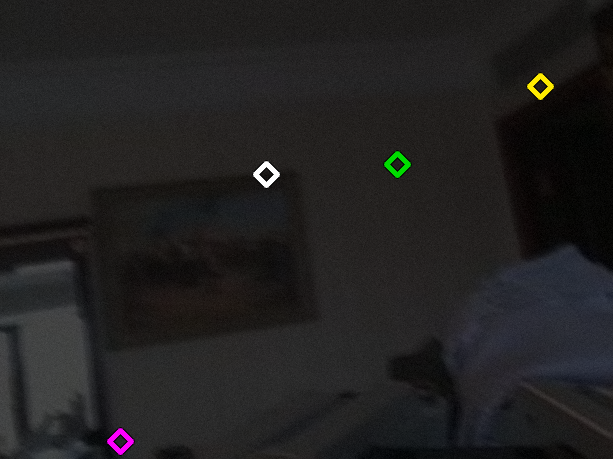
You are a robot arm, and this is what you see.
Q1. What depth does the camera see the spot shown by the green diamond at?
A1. 12.9 feet

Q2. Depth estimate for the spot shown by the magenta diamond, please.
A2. 11.4 feet

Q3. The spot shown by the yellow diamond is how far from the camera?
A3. 12.0 feet

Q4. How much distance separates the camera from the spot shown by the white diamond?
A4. 12.3 feet

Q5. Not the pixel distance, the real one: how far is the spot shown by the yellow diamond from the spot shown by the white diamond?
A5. 3.9 feet

